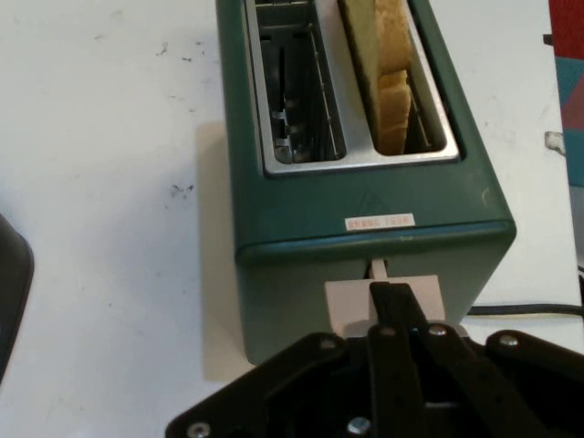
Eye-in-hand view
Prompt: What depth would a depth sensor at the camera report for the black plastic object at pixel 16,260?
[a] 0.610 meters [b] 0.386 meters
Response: b

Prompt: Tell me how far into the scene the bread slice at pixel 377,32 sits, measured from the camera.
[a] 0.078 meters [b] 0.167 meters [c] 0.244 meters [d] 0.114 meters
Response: c

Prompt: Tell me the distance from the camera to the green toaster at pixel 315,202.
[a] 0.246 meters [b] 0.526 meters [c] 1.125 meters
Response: a

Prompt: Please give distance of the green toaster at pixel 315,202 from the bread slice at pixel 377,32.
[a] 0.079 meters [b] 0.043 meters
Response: a

